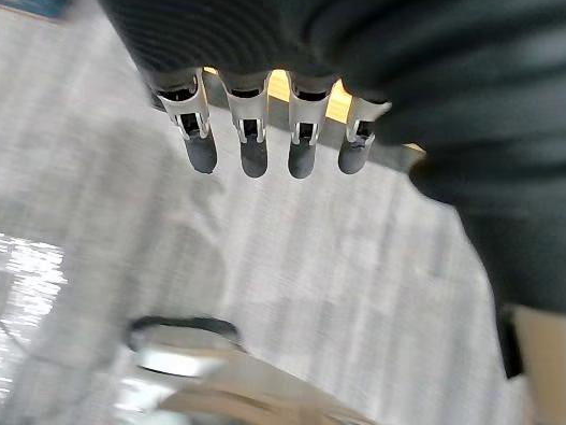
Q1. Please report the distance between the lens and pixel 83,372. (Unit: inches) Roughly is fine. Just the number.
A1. 19

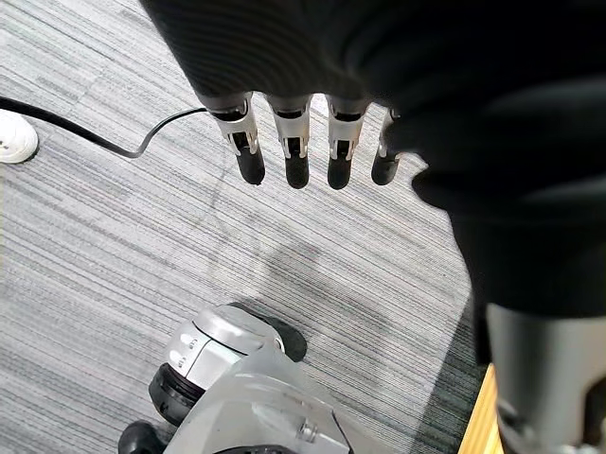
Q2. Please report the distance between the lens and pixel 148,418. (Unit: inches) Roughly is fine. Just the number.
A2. 20

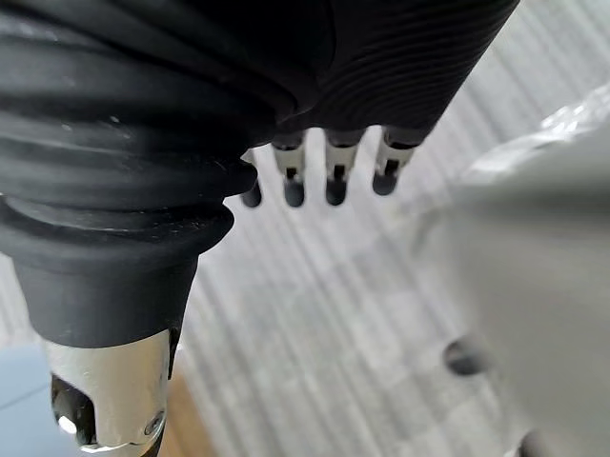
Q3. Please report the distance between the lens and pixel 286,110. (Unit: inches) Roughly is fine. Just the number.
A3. 3

